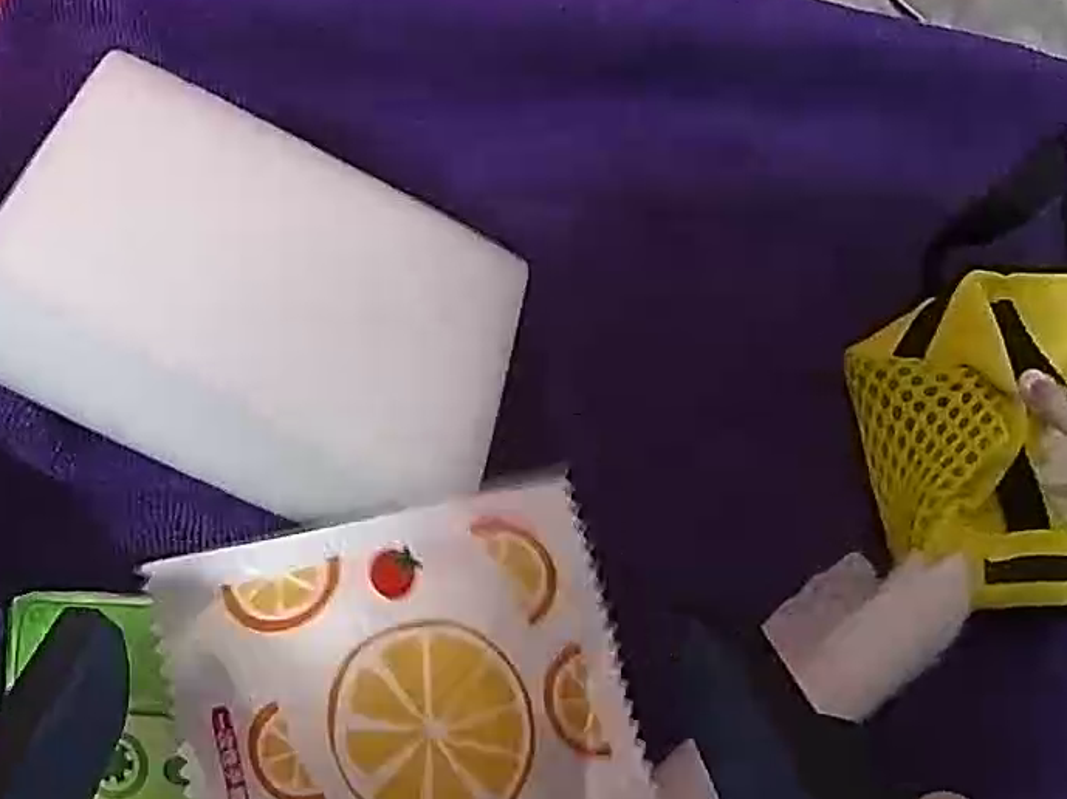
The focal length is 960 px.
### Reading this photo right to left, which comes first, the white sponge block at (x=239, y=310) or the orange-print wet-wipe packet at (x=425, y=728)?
the orange-print wet-wipe packet

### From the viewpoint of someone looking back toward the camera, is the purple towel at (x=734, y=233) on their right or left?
left

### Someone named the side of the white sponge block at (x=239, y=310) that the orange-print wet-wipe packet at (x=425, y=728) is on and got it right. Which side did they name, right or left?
right

